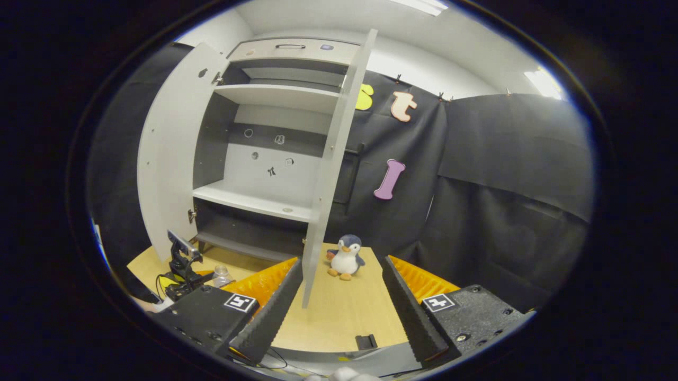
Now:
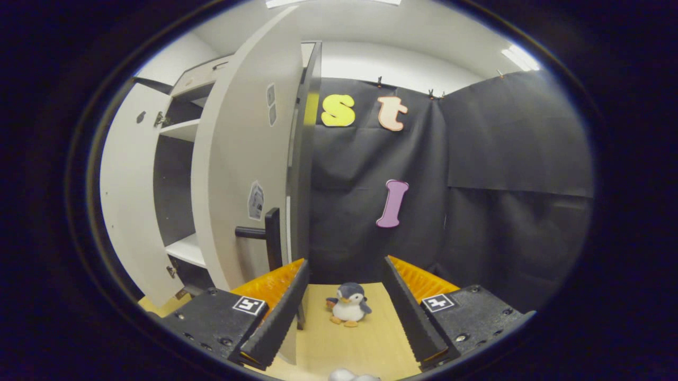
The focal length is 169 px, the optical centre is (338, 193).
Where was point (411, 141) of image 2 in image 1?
[415, 132]
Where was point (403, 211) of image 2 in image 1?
[397, 188]
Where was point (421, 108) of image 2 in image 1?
[429, 106]
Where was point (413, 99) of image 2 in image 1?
[424, 97]
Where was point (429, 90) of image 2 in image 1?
[439, 93]
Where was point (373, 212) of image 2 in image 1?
[372, 184]
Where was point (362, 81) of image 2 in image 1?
[383, 75]
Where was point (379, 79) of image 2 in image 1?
[398, 76]
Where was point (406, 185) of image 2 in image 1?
[403, 166]
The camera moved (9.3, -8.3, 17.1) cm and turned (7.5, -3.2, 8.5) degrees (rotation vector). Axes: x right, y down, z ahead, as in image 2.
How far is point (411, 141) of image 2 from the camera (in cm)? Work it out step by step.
Same point in image 1: (415, 132)
Lens distortion: too large to triangulate
Estimated depth ~ 89.1 cm
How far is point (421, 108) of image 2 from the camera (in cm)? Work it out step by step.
Same point in image 1: (429, 106)
Lens distortion: too large to triangulate
Estimated depth ~ 87.4 cm
